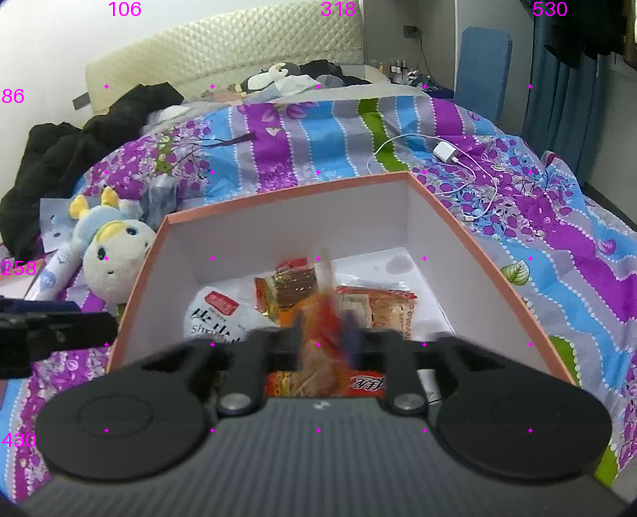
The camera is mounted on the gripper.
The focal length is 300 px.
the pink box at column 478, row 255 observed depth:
22.5cm
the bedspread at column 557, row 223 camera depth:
39.6cm
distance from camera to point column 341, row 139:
60.5cm
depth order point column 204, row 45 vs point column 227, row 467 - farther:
point column 204, row 45
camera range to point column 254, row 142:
58.5cm
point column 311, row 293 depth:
35.0cm
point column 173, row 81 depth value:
145.0cm
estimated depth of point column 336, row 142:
60.5cm
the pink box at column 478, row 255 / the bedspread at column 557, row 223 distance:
33.2cm
